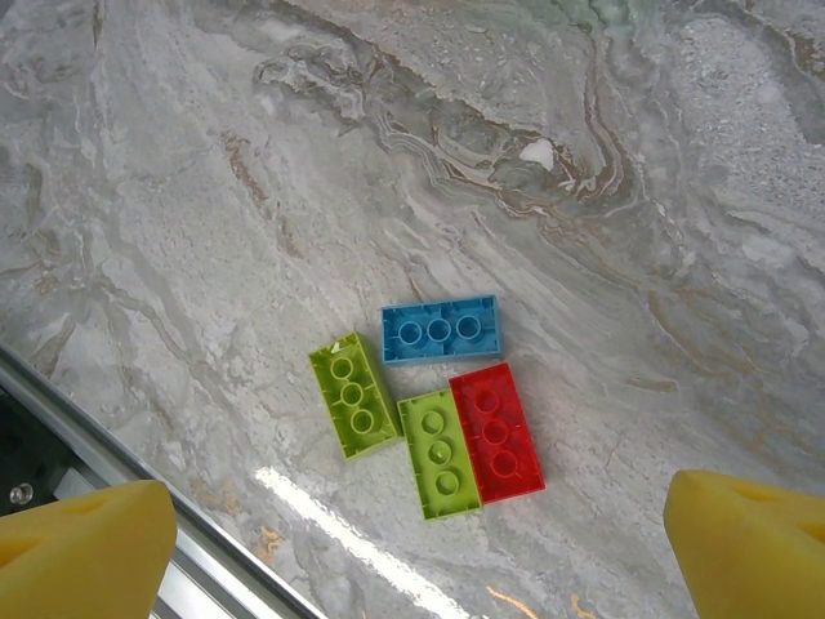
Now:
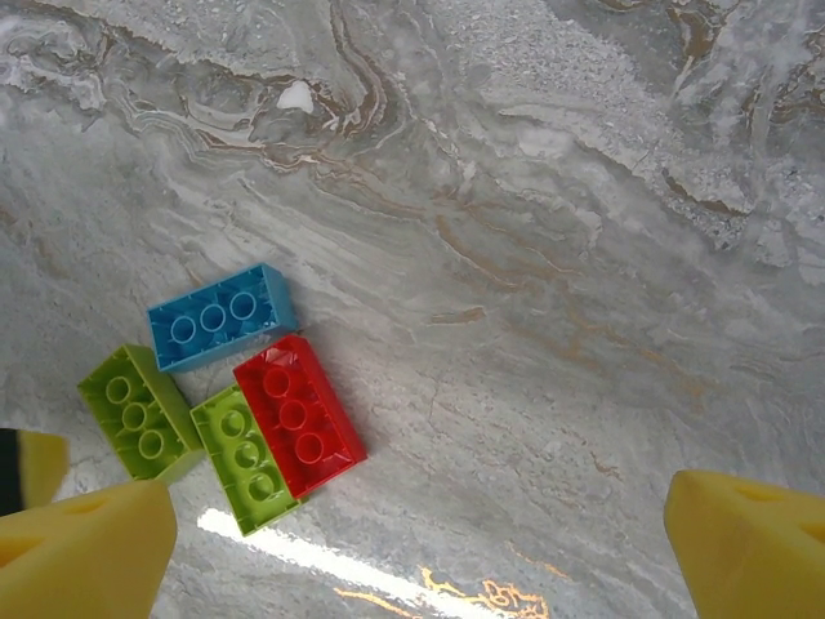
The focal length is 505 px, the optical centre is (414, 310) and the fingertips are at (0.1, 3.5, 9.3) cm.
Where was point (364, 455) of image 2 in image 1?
[543, 482]
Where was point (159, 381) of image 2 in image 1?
[378, 370]
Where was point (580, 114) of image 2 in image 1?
[809, 233]
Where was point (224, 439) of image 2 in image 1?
[422, 433]
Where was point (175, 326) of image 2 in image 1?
[403, 328]
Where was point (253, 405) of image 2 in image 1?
[461, 414]
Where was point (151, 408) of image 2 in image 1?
[366, 390]
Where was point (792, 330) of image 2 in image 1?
out of view
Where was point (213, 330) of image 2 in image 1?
[437, 340]
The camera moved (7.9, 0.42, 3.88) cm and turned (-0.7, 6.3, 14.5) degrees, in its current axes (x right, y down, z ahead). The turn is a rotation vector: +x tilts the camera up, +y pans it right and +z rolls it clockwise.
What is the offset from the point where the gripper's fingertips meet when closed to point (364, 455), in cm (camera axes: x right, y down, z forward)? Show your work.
Same point in image 1: (543, 482)
Lens distortion: small
Corrected for the turn = (543, 482) rotated by (0.7, -6.3, -14.5) degrees = (522, 441)
Parallax in x = 522 - 364 = 158 px
Pixels from centre = 522 - 414 = 108 px
Depth = (focal length * move right - pixels from centre * move ahead) / parallax = (505 * 7.9 - 108 * 3.88) / 158 = (3989.5 - 419.04) / 158 = 3570.46 / 158 = 22.6 cm
Right of the camera = (x - centre x) * depth / focal length = (364 - 414) * 22.6 / 505 = -2.2 cm
Down from the camera = (y - centre y) * depth / focal length = (455 - 310) * 22.6 / 505 = 6.5 cm
From the fingertips = (right, down, depth) - fingertips = (-2.2, 6.5, 22.6) - (0.1, 3.5, 9.3) = (-2.3, 3.0, 13.3) cm
Is that point where the fingertips would close? no
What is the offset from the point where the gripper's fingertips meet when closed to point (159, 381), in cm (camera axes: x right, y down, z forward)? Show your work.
Same point in image 1: (378, 370)
Lens distortion: small
Corrected for the turn = (378, 370) rotated by (0.7, -6.3, -14.5) degrees = (338, 379)
Parallax in x = 338 - 159 = 179 px
Pixels from centre = 338 - 414 = -76 px
Depth = (focal length * move right - pixels from centre * move ahead) / parallax = (505 * 7.9 - (-76) * 3.88) / 179 = (3989.5 - (-294.88)) / 179 = 4284.38 / 179 = 23.9 cm
Right of the camera = (x - centre x) * depth / focal length = (159 - 414) * 23.9 / 505 = -12.1 cm
Down from the camera = (y - centre y) * depth / focal length = (381 - 310) * 23.9 / 505 = 3.4 cm
From the fingertips = (right, down, depth) - fingertips = (-12.1, 3.4, 23.9) - (0.1, 3.5, 9.3) = (-12.2, -0.1, 14.6) cm
Is that point where the fingertips would close? no
